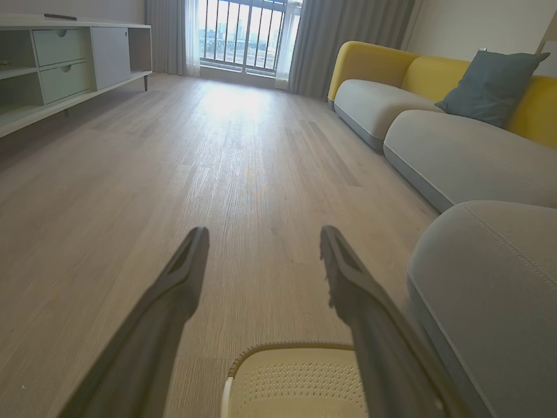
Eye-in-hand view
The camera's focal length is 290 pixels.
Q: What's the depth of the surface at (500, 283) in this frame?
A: 485 mm
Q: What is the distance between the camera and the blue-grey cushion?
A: 1484 mm
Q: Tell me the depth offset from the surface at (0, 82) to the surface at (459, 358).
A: -501 mm
